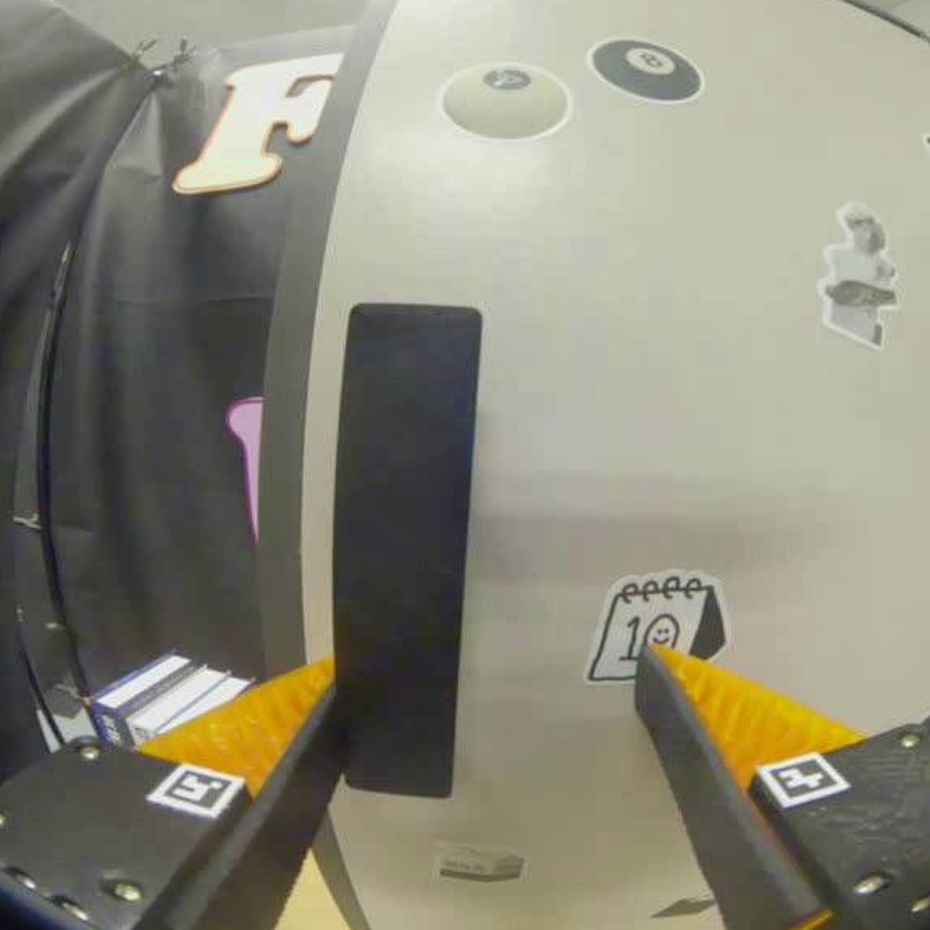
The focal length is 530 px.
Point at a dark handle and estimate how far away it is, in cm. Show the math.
Location: (409, 544)
Opposite edges: (333, 545), (465, 553)
Apparent size = √((465 − 333)² + (553 − 545)²) = 132 px
Actual size ≈ 2.5 cm
Distance from the camera = focal length × actual size / apparent size = 530 × 2.5 / 132 = 10.0 cm
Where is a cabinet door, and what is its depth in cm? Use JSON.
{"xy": [751, 496], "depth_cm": 12.0}
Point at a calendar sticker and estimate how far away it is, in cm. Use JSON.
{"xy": [656, 628], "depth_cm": 12.1}
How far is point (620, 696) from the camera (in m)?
0.12
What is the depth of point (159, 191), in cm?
54.0
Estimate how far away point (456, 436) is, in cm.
9.1
